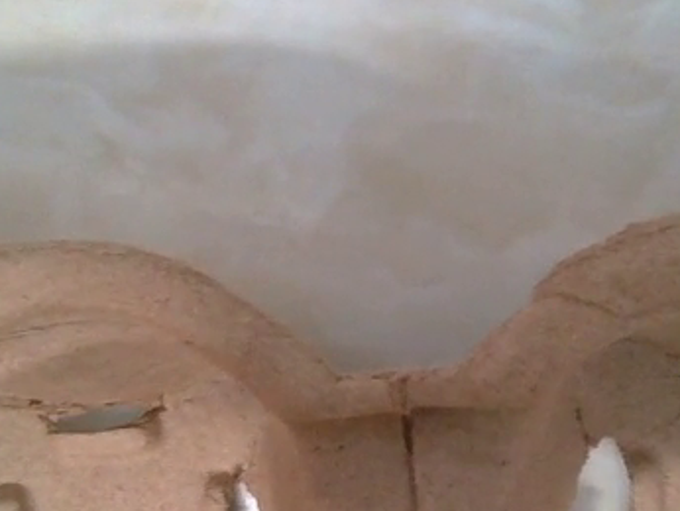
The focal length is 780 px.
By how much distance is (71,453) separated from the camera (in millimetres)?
135

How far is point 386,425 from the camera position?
0.294 ft

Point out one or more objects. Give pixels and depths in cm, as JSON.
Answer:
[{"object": "brown moulded-pulp cup carrier", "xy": [63, 348], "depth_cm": 9.6}]

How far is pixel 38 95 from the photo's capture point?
131 millimetres

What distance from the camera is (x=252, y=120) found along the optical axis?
5.00 inches

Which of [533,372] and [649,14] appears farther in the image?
[649,14]

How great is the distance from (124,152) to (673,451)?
0.103 metres

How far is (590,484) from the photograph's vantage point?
126 millimetres

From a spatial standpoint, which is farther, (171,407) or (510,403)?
(171,407)

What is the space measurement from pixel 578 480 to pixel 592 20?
0.072m

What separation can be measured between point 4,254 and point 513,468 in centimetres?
6.2

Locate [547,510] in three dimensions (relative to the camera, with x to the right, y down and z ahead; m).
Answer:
(0.030, 0.037, 0.107)

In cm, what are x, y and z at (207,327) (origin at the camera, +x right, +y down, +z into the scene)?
(-1.4, 0.8, 8.5)

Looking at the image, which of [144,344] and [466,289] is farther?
[466,289]

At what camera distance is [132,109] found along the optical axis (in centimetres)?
12.9

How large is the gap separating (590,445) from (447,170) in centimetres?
5.1

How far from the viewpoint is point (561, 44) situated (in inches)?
4.74

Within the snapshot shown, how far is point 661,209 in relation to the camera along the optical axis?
121 mm
